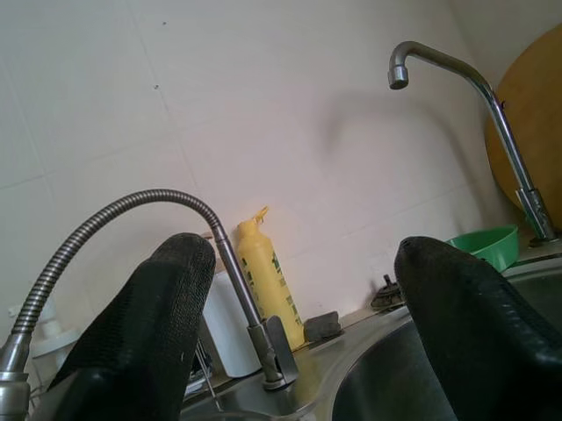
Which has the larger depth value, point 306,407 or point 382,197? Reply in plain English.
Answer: Probably point 382,197.
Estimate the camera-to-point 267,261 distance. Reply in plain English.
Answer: 50.7cm.
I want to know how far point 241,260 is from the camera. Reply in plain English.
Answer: Somewhere near 51.5cm.
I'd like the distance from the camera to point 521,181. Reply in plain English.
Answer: The depth is 54.1cm.
